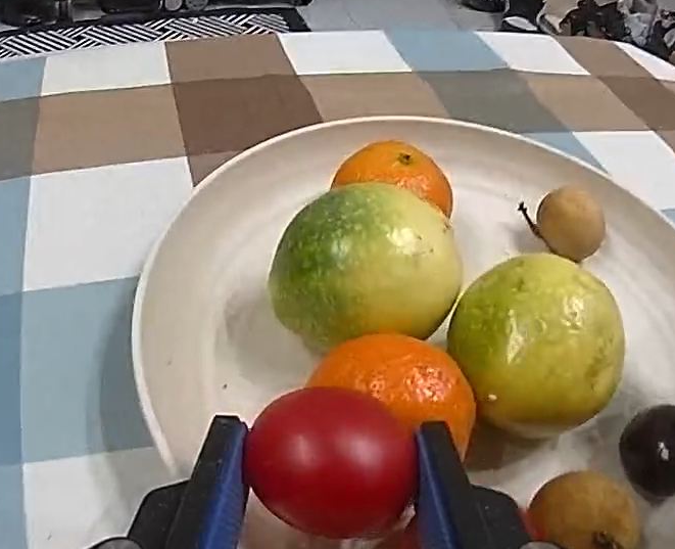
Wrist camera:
In camera coordinates, the point at <667, 280> has a depth of 244 mm.
The point at <401, 321> sits 179 mm from the camera.
The point at <221, 238> appears at a camera distance of 227 mm.
From where the picture was taken, the point at <176, 393> is about 178 mm away.
Straight-line distance, the point at <478, 377> to the point at <667, 280>: 131 mm.
From the lens, the point at <169, 295> is about 197 mm away.
Measured in 3D, the distance from the point at <169, 295> to the point at <348, 290> is 60 mm.
